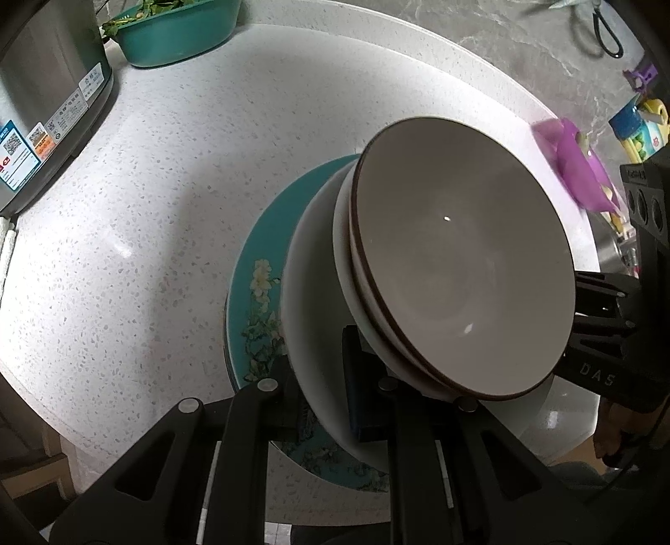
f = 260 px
* **relative depth the spot at pixel [209, 141] wrt the spot at pixel [296, 488]:** 54 millimeters.
* **shallower of the spot at pixel [439, 383] and the spot at pixel [146, 113]:** The spot at pixel [439, 383].
* **camera-to-spot at pixel [194, 145] distance:** 166 millimeters.
* **estimated depth of the spot at pixel [425, 111]:** 233 millimeters.
* **the spot at pixel [308, 372] z distance from camera:** 83 millimeters.
